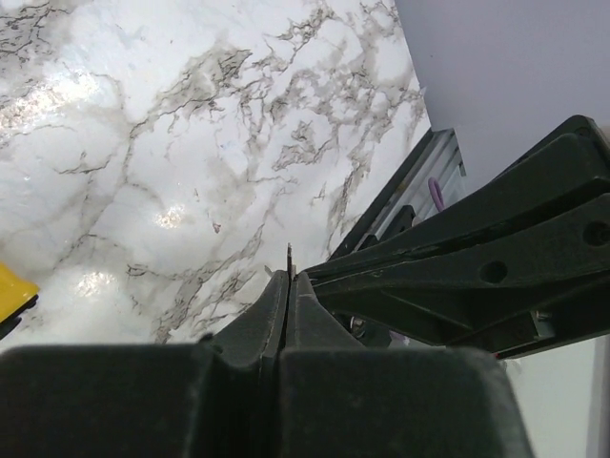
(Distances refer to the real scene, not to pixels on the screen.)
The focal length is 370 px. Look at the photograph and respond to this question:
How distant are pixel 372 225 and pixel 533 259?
334 millimetres

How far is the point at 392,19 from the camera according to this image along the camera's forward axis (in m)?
0.496

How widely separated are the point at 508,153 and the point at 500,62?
147mm

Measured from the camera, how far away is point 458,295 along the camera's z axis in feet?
0.541

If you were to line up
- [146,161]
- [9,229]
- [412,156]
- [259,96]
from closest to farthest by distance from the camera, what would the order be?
1. [9,229]
2. [146,161]
3. [259,96]
4. [412,156]

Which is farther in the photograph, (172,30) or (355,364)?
(172,30)

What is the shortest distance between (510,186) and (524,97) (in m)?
0.492

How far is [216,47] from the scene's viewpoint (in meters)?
0.292

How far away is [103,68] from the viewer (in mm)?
230

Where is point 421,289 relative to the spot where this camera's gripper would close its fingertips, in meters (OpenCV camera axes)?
(0.054, 0.005, 0.008)

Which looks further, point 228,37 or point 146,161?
point 228,37

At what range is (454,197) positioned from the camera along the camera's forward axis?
64.1 centimetres

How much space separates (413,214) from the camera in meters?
0.519

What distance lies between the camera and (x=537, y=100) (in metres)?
0.525

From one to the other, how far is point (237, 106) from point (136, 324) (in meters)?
0.184

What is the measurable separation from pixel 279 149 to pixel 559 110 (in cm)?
43.1

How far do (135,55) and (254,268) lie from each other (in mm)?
179

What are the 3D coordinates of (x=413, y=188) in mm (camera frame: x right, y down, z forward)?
(152, -65, 537)

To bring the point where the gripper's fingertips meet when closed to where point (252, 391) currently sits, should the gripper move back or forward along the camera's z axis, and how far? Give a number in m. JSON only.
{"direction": "back", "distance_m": 0.101}

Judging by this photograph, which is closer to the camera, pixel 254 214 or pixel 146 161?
pixel 146 161

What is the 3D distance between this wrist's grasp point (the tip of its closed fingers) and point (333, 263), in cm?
2.2

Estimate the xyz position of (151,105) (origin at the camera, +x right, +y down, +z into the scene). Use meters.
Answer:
(-0.106, -0.087, 0.252)

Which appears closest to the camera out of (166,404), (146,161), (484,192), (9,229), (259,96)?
(166,404)

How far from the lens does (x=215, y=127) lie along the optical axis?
11.46 inches

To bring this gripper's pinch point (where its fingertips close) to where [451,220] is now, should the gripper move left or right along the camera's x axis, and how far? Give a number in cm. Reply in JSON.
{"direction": "right", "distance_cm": 6.3}

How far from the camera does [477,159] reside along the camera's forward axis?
632 mm

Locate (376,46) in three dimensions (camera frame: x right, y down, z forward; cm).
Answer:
(8.7, -23.5, 46.7)
